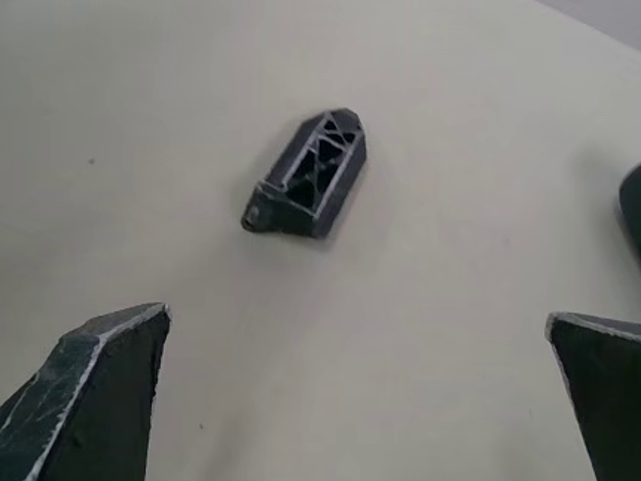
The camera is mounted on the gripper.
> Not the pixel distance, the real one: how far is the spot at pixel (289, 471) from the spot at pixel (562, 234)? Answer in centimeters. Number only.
12.3
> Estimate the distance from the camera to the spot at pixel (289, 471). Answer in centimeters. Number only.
13.7
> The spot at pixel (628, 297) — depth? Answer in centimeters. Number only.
19.0
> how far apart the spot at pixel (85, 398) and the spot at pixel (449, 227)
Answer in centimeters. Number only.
14.3
